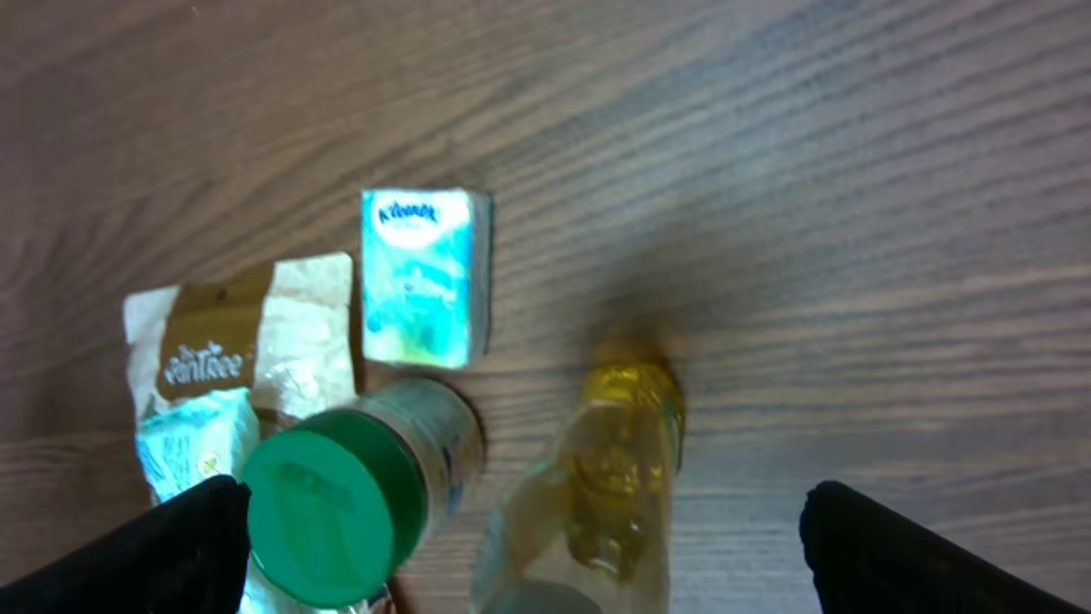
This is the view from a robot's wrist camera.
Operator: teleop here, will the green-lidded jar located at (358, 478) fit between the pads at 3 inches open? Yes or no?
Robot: Yes
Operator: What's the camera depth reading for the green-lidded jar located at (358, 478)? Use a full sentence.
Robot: The green-lidded jar located at (358, 478) appears at a camera distance of 7.2 inches.
